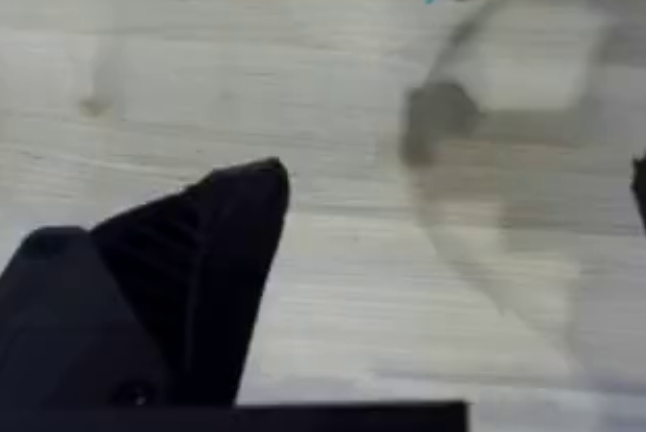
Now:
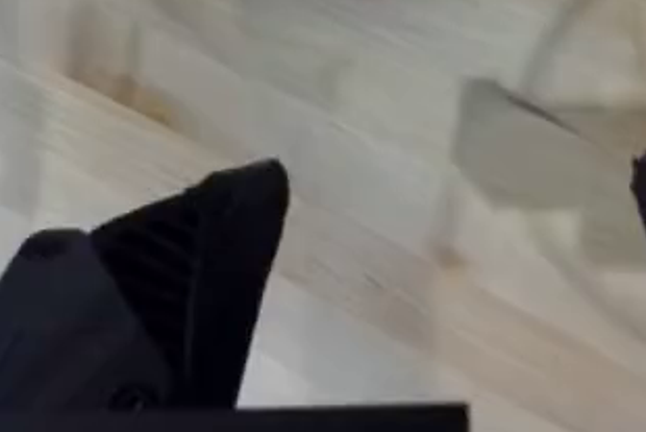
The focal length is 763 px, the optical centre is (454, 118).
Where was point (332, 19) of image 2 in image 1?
out of view
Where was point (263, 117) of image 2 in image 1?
out of view
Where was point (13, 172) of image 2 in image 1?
out of view
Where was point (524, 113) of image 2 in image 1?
out of view
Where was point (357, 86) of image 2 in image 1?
out of view
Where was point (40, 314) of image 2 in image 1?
on the gripper
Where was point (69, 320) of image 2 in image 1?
on the gripper
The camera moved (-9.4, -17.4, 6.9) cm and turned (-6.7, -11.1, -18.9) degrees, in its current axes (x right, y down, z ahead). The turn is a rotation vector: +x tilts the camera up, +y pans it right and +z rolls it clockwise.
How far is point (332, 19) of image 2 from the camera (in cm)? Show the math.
In image 1: out of view, so can't triangulate
Estimated depth: about 37.4 cm
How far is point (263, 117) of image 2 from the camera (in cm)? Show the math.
In image 1: out of view, so can't triangulate
Estimated depth: about 39.2 cm
